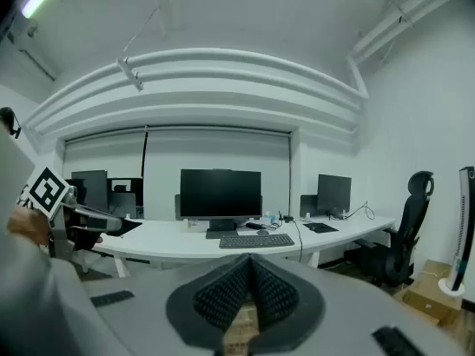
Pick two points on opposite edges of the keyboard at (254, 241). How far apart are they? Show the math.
Physical size ~ 42.3 cm
Edge pixels: (219, 243), (292, 240)
Apparent size = sqrt((292 - 219)**2 + (243 - 240)**2) = 73 px
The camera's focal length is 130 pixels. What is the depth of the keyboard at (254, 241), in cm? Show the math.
Depth = focal length * physical size / apparent size = 130 * 42.3 / 73 = 75.3 cm
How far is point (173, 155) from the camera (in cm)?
138.1
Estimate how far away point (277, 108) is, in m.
1.40
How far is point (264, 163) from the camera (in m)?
1.58
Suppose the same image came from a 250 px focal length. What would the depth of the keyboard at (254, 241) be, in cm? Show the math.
Depth = focal length * physical size / apparent size = 250 * 42.3 / 73 = 144.9 cm
